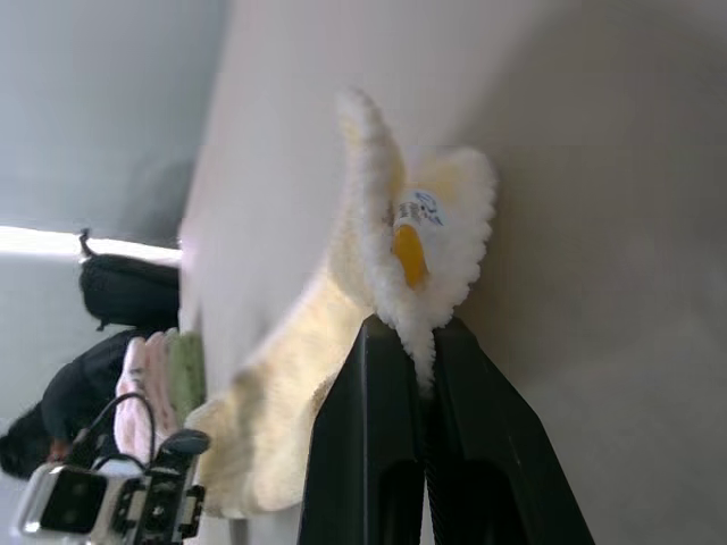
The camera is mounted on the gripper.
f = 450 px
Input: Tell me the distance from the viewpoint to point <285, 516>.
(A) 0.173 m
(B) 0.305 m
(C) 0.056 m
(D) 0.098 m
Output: (B)
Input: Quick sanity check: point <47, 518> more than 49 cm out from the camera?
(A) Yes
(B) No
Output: (B)
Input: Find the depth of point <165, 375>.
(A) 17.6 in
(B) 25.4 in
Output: (B)
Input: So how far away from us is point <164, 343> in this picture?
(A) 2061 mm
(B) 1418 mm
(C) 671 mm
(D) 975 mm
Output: (C)
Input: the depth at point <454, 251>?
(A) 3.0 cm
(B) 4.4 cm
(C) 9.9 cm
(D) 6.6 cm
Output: (C)
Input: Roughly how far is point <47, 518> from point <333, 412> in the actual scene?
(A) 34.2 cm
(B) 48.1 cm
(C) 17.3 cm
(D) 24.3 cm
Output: (A)
